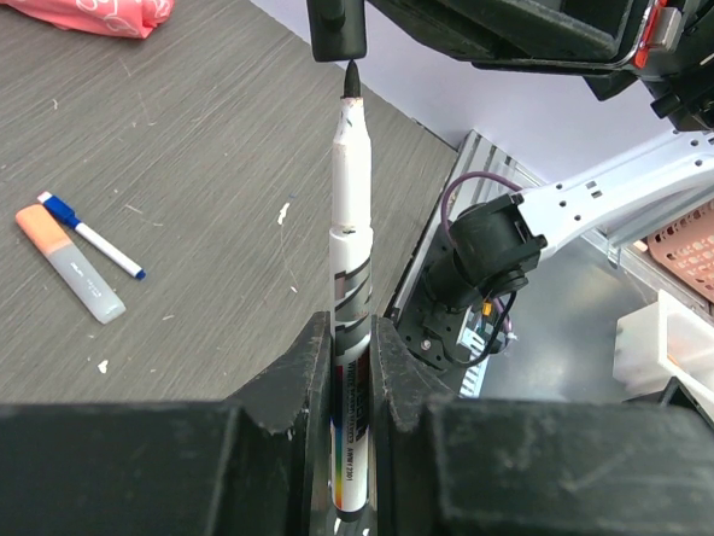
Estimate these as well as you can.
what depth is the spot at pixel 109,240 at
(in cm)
42.2 centimeters

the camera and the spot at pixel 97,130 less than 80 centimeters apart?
yes

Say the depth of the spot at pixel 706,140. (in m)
0.410 meters

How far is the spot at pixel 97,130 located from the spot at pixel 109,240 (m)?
0.127 meters

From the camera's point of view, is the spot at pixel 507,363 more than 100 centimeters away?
no

